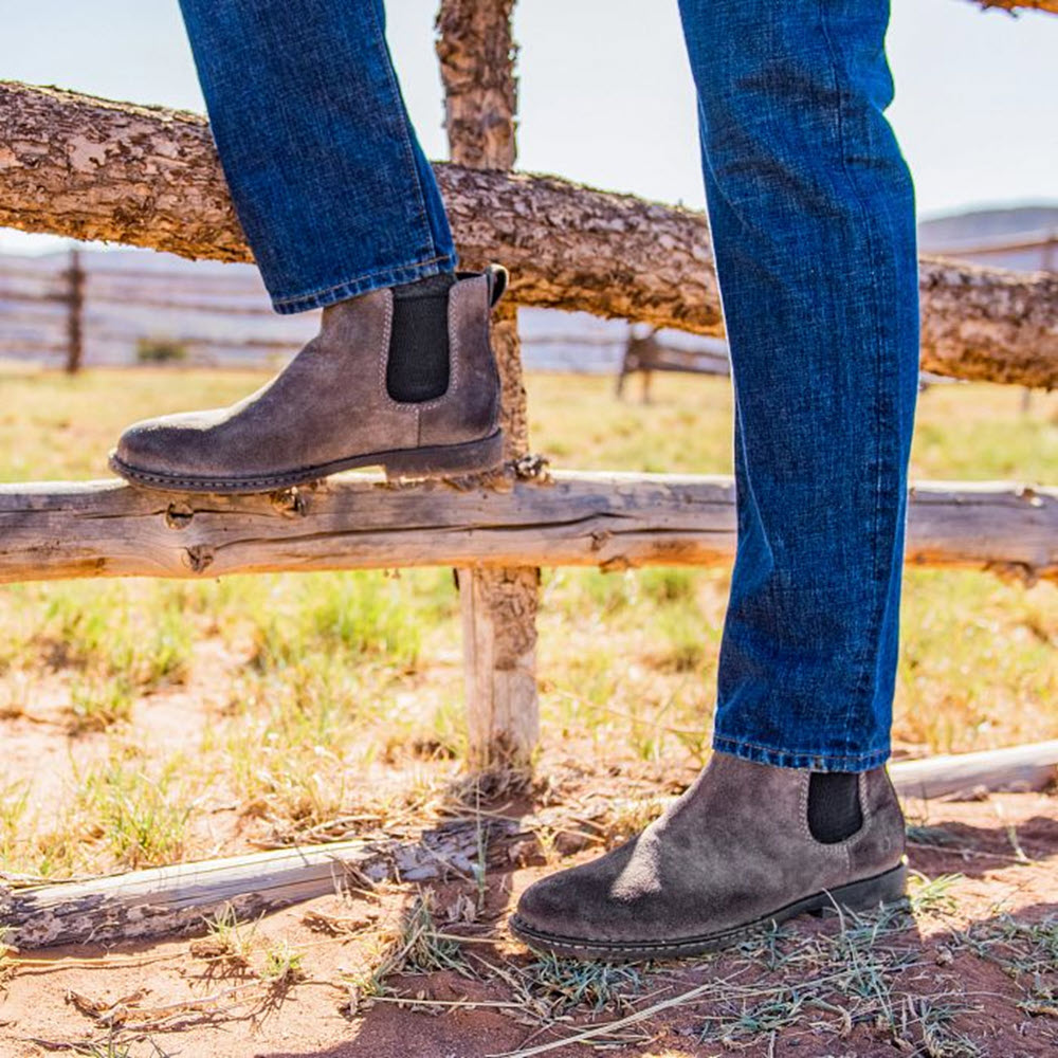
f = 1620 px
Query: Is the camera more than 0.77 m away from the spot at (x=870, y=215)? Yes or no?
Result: yes
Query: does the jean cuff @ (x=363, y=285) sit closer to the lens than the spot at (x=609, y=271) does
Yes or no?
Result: yes
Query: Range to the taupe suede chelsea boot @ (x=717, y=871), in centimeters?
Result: approximately 121.4 cm
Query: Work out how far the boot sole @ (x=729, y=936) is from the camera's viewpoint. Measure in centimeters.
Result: approximately 122.9 cm
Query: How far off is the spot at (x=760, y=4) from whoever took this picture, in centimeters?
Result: approximately 112.2 cm
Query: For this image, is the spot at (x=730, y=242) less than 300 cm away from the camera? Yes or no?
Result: yes
